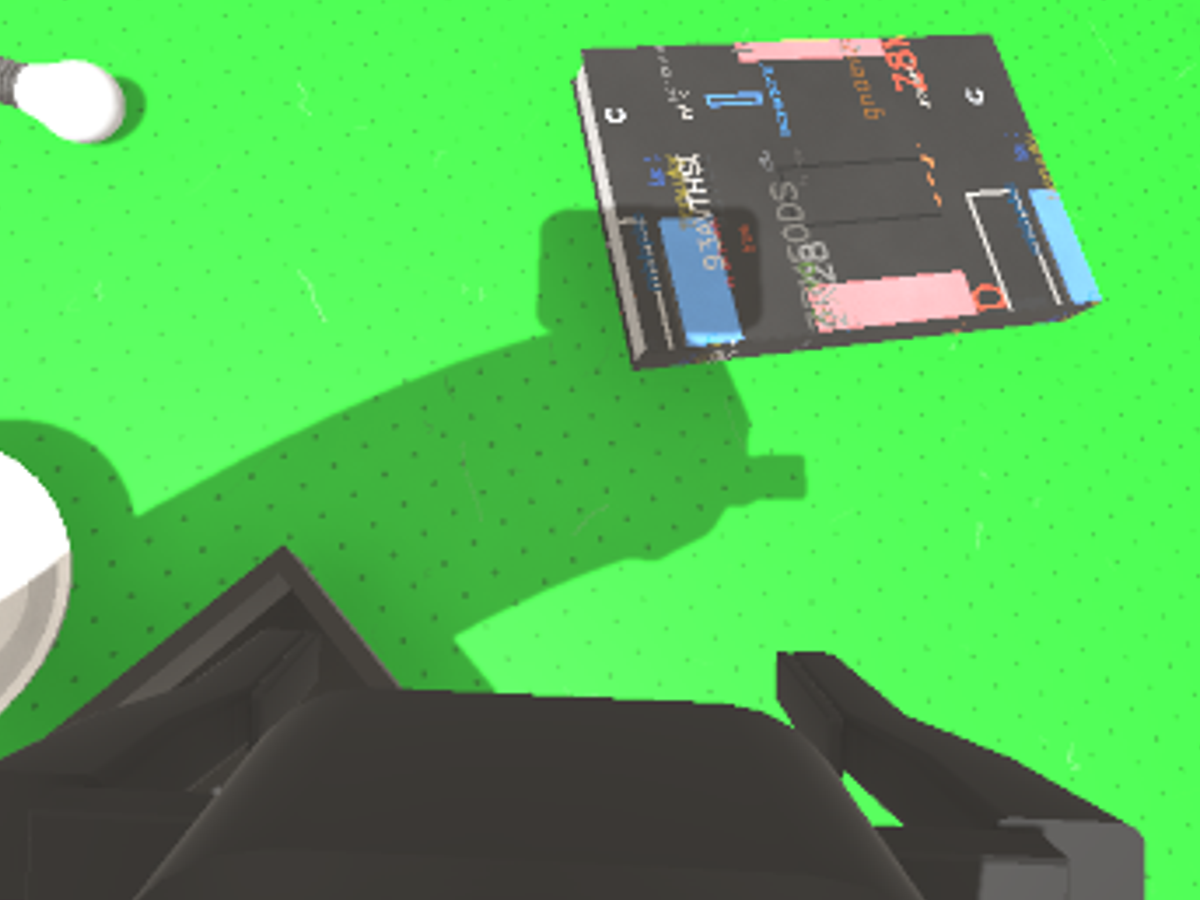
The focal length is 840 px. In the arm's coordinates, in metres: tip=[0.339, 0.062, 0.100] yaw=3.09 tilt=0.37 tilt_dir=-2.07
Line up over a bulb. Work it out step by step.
Bulb: at (54, 92)
Where the gripper would land: (482, 658)
Offset right in the picture ≈ -0.162 m
Offset up in the picture ≈ 0.177 m
Picture right, in the arm's axes = (cos(yaw), sin(yaw)) = (cos(3.09), sin(3.09)) = (-0.999, 0.052)
Picture up, in the arm's axes = (-sin(yaw), cos(yaw)) = (-0.052, -0.999)
Move = offset right · picture right + offset up · picture up = -0.162 · (-0.999, 0.052) + 0.177 · (-0.052, -0.999) = (0.153, -0.185) m
New position = tip + move = (0.339, 0.062) + (0.153, -0.185) = (0.492, -0.123) m
Length of the move = √(0.153² + (-0.185)²) = 0.240 m
Already lined up (within 0.02 m)? 0.240 ≥ 0.02, so no
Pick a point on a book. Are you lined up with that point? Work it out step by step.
Book: at (820, 197)
Where the gripper would land: (482, 658)
Offset right in the picture ≈ 0.121 m
Offset up in the picture ≈ 0.175 m
Picture right, in the arm's axes = (cos(yaw), sin(yaw)) = (cos(3.09), sin(3.09)) = (-0.999, 0.052)
Picture up, in the arm's axes = (-sin(yaw), cos(yaw)) = (-0.052, -0.999)
Move = offset right · picture right + offset up · picture up = 0.121 · (-0.999, 0.052) + 0.175 · (-0.052, -0.999) = (-0.130, -0.169) m
New position = tip + move = (0.339, 0.062) + (-0.130, -0.169) = (0.209, -0.107) m
Length of the move = √((-0.130)² + (-0.169)²) = 0.213 m
Lined up (within 0.02 m)? 0.213 ≥ 0.02, so no
